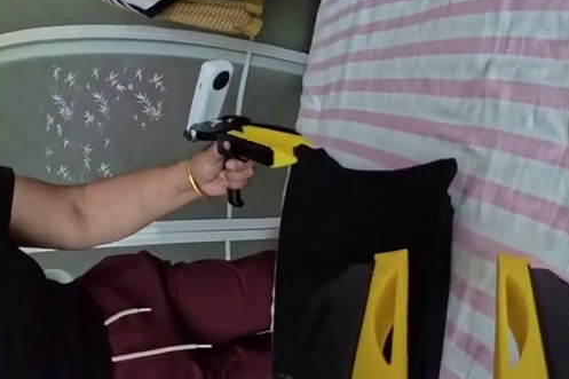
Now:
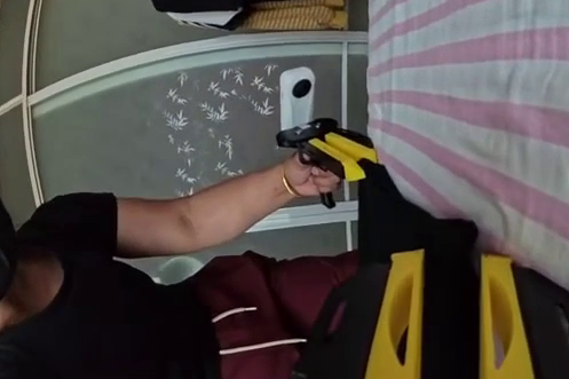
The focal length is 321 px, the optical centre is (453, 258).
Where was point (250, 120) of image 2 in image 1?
[136, 122]
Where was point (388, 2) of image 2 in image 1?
[351, 7]
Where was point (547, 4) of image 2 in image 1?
[523, 22]
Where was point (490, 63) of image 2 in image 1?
[469, 55]
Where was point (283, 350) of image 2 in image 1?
[178, 357]
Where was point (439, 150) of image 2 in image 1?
[403, 121]
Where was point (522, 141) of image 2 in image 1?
[496, 103]
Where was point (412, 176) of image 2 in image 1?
[363, 150]
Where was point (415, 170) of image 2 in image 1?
[368, 143]
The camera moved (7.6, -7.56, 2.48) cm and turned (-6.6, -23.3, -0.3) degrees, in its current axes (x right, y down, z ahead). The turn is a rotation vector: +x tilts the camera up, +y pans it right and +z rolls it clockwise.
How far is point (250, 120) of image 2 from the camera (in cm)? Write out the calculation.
Same point in image 1: (136, 122)
Lens distortion: too large to triangulate
Depth by eye: about 126.8 cm
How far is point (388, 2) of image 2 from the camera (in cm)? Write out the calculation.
Same point in image 1: (351, 7)
Lens distortion: too large to triangulate
Depth by eye: about 29.7 cm
